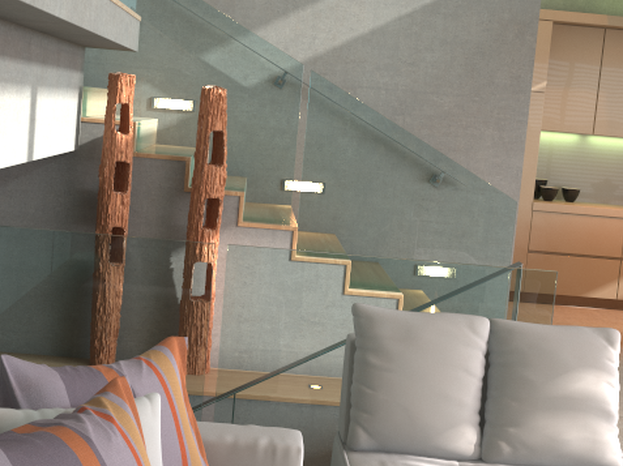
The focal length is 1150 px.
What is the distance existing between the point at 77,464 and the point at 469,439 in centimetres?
191

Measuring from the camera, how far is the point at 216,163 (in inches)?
255

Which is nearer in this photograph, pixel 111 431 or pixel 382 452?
pixel 111 431

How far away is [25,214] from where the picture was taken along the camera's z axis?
21.5ft

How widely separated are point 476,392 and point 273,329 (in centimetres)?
98

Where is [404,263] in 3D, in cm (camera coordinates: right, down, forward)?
(37, 12, 462)

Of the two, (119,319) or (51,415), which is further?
(119,319)

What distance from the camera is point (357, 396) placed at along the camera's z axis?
395 cm

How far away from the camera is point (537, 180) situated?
34.6 ft

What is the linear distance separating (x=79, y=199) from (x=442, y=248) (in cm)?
212

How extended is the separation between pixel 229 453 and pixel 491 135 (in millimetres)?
5134

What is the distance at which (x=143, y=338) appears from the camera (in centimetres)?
460

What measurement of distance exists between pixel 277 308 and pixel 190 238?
191cm

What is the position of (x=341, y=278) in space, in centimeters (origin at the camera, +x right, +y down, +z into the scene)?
(12, 18, 462)

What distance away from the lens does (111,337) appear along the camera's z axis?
460cm

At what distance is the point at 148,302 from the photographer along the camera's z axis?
15.1ft

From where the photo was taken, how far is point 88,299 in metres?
4.58

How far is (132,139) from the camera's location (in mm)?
6529

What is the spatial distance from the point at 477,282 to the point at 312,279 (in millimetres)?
661

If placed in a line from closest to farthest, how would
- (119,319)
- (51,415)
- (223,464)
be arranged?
(51,415)
(223,464)
(119,319)

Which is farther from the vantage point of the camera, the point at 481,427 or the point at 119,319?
the point at 119,319

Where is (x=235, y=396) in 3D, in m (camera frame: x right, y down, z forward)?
(-0.31, 0.66, 4.65)

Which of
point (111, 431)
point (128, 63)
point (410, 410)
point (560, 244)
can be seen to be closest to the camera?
point (111, 431)
